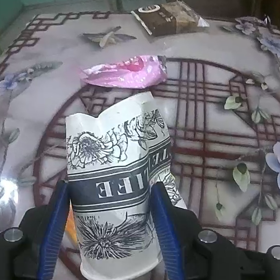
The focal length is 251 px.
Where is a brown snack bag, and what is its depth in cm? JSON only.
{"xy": [170, 18], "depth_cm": 51.1}
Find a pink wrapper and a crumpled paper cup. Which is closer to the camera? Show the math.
Pink wrapper: at (124, 73), depth ≈ 42.3 cm
Crumpled paper cup: at (117, 174), depth ≈ 10.6 cm
Compare the depths: 10.6 < 42.3
Closer to the camera: crumpled paper cup
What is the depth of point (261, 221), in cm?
25.3
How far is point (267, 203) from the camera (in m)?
0.266
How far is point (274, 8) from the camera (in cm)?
70.6
